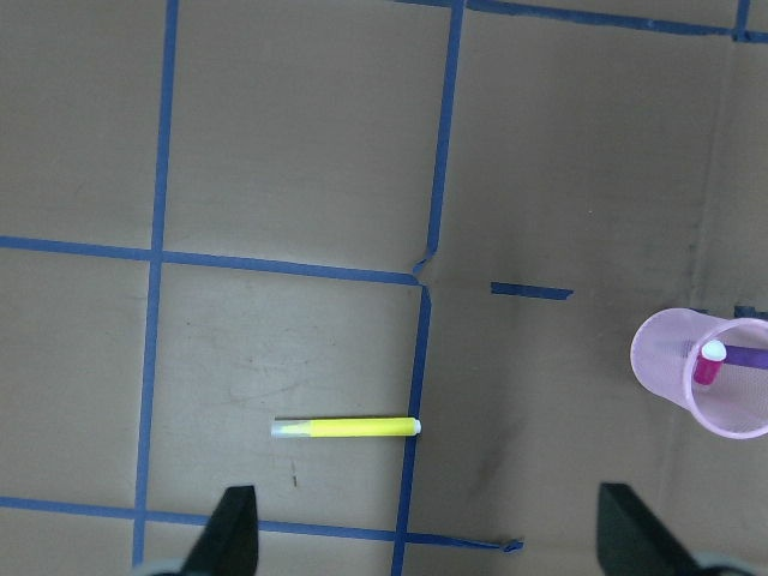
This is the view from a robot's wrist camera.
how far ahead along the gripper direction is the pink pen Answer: 0.245 metres
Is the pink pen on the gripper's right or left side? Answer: right
